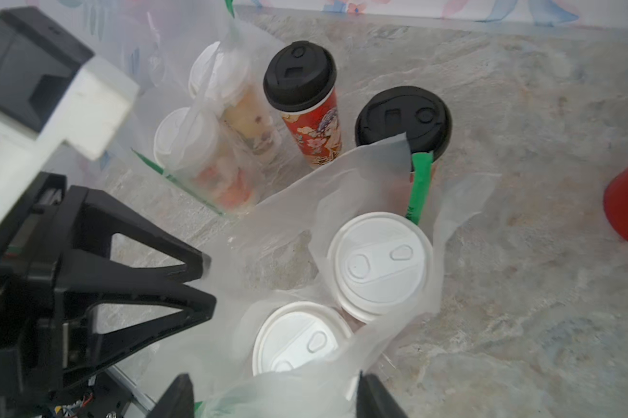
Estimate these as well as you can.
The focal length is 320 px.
(1) Is a right pan the correct fix for the green straw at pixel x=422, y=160 being off-centre?
Solution: Yes
(2) If you guide a person sharing the camera's view toward the green straw by clock directions, with 12 straight ahead, is it closer to 9 o'clock or 3 o'clock?
Solution: 3 o'clock
(3) If this photo were rotated 180 degrees, which would then sit nearer the top edge, the white-lidded cup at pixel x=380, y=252 or the green straw?
Solution: The white-lidded cup
